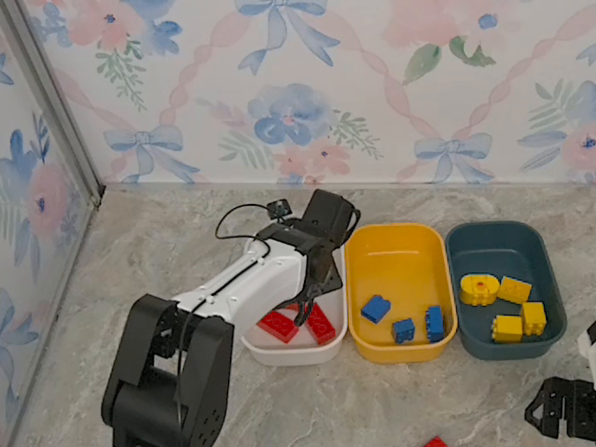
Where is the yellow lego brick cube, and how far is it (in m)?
(505, 328), 1.010 m
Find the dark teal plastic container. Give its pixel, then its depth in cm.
(521, 251), 110.9 cm
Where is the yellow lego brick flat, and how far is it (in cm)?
(517, 290), 105.9 cm
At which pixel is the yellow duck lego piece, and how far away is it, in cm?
(477, 289), 104.5 cm
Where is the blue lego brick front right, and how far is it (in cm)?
(378, 306), 104.8 cm
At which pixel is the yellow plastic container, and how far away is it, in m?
(401, 293), 1.067 m
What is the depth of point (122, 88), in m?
1.099
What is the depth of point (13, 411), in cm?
99.7
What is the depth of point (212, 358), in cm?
54.0
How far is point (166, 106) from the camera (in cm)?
113.0
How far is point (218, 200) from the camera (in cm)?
121.4
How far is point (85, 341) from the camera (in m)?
1.024
